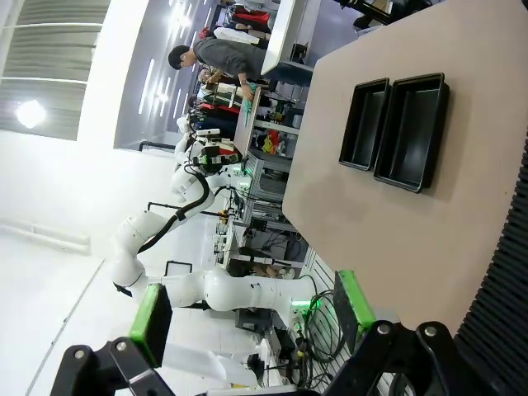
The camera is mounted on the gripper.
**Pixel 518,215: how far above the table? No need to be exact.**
about 19 millimetres

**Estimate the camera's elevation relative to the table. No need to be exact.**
about 337 millimetres

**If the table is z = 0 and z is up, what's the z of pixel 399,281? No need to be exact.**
about 0 millimetres

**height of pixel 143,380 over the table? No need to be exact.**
about 346 millimetres

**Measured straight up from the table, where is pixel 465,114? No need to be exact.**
about 0 millimetres

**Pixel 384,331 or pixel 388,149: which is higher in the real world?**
pixel 384,331

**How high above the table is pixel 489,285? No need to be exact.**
about 19 millimetres

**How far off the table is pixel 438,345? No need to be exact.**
about 251 millimetres

